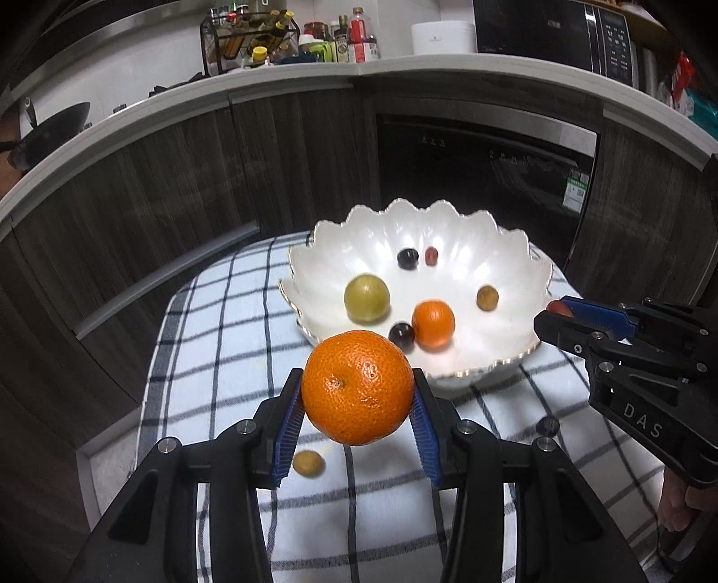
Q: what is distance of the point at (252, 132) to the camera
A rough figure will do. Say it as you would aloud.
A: Five hundred twenty-seven millimetres.
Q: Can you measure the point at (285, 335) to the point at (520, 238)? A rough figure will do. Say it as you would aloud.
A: Three hundred millimetres.
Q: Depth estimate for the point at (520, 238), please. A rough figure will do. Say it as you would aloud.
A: Two hundred eighty-seven millimetres.
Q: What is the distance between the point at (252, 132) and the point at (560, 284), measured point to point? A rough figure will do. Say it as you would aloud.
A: Six hundred eighty-nine millimetres.
